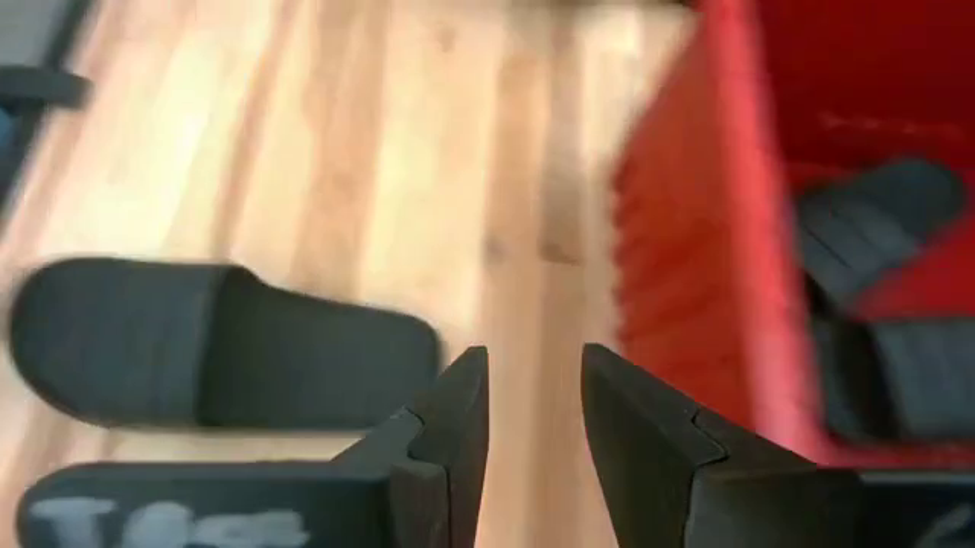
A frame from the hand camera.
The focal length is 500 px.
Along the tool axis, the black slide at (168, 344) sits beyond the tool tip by 5.5 inches.
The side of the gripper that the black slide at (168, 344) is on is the left.
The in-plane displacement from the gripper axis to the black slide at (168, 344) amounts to 7.2 inches left and 2.8 inches down.
